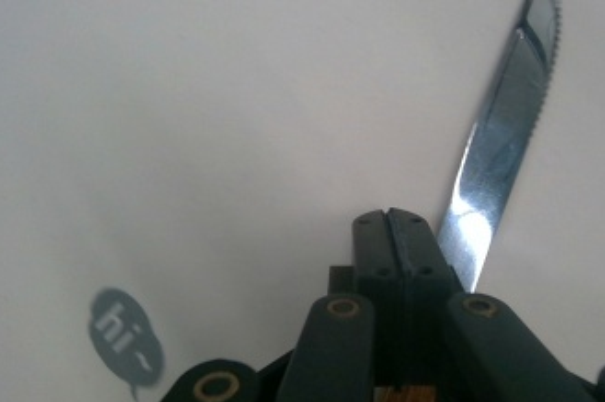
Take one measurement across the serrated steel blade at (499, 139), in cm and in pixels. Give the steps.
Actual size ≈ 1.6 cm
Edges: (471, 129), (524, 149)
Apparent size = √((524 - 471)² + (149 - 129)²) = 57 px
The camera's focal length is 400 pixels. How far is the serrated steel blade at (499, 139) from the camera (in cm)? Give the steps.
Distance from the camera = focal length · actual size / apparent size = 400 · 1.6 / 57 = 11.2 cm
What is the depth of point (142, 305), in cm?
11.7
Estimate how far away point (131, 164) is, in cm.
12.3
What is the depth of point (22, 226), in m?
0.13
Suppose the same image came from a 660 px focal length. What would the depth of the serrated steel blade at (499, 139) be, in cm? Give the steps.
Distance from the camera = focal length · actual size / apparent size = 660 · 1.6 / 57 = 18.5 cm
